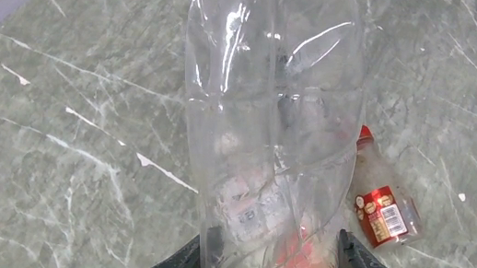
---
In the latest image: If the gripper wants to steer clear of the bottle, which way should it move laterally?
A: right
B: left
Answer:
B
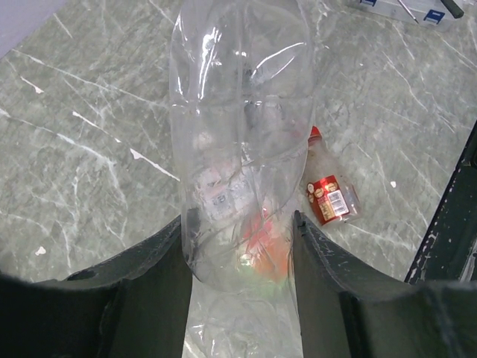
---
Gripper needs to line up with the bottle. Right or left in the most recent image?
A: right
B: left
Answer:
A
